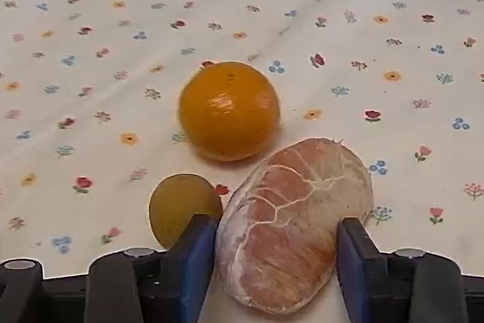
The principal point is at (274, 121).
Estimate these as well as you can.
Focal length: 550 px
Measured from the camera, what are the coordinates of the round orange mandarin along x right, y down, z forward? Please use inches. [-0.7, 0.2, 7.9]
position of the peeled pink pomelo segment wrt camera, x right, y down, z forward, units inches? [0.2, 1.3, 5.4]
